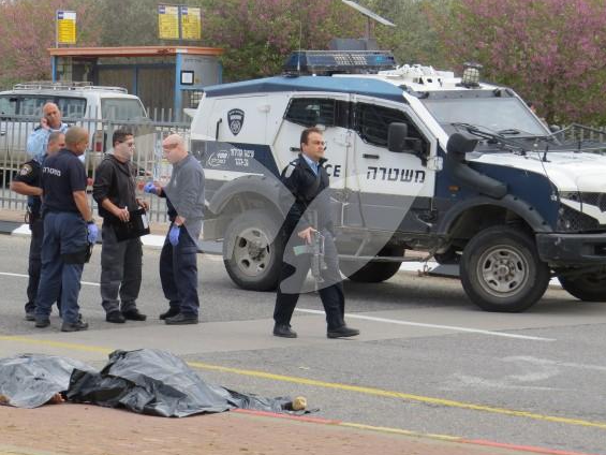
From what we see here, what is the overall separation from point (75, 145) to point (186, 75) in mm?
30937

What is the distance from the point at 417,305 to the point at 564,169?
7.41 ft

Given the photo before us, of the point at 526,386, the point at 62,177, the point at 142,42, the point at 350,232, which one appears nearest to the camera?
the point at 526,386

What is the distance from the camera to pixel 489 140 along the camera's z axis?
14836 millimetres

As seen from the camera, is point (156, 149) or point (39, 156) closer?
point (39, 156)

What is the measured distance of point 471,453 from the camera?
804 centimetres

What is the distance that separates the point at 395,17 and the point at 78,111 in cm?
3261

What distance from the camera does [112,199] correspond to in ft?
44.7

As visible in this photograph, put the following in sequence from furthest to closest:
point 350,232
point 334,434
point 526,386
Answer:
point 350,232 → point 526,386 → point 334,434

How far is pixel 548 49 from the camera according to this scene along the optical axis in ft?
120

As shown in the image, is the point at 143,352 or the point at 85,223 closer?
the point at 143,352

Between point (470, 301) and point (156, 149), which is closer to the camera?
point (470, 301)

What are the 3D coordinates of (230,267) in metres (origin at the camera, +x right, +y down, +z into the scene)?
(-0.80, 0.44, 16.10)

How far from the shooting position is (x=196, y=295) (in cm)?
1372

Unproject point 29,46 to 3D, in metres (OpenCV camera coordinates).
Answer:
(-11.15, -7.37, 59.84)

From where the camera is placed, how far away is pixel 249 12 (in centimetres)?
4806

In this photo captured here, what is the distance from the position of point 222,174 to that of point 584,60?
22443 millimetres

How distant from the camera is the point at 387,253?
1617 centimetres

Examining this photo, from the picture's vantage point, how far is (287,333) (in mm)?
12940

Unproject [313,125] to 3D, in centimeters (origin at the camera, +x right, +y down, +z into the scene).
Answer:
(11, -107, 1545)

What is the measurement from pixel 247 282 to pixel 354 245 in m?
1.27

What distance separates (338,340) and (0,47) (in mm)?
51308

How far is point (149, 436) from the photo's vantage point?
8.10 metres
